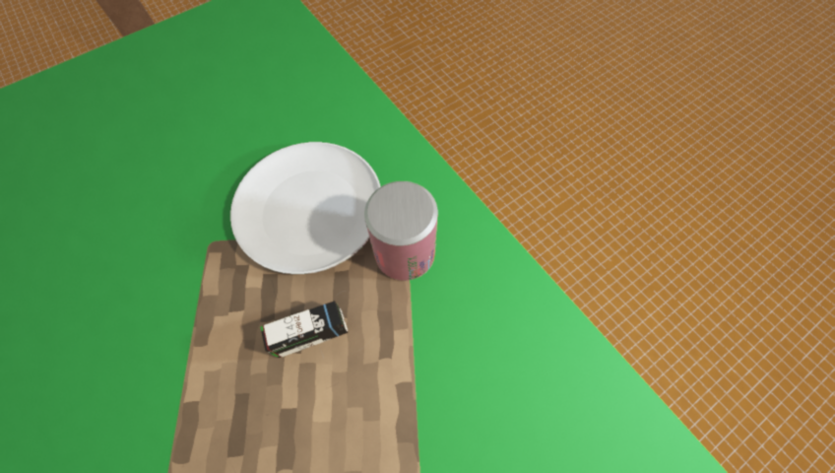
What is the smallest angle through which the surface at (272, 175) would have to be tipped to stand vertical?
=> 67°.
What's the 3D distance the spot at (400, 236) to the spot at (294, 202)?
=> 0.21 metres.
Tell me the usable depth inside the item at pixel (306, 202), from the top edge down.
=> 0.02 metres.
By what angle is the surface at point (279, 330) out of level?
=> 0°.
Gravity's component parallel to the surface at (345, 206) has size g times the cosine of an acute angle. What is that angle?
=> 90°.
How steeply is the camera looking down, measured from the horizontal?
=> 64°.
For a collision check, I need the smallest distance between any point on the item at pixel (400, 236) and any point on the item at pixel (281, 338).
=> 0.07 metres.
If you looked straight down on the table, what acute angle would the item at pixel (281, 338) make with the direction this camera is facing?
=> 71°.
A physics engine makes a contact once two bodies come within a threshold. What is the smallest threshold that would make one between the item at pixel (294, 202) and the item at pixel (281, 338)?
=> 0.05 metres.
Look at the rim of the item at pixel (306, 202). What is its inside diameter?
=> 0.19 metres.
